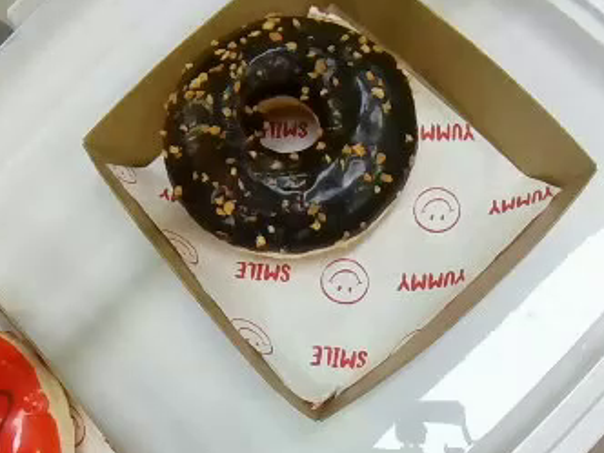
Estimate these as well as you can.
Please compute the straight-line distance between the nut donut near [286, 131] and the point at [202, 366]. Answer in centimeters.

9.4

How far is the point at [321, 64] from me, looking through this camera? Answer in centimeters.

23.5

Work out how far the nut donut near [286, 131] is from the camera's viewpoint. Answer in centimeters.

24.4

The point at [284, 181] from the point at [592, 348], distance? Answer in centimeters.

12.5

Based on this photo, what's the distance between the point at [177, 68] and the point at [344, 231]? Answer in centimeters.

9.1

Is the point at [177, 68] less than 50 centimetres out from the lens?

Yes

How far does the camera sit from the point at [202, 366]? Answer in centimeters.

24.5

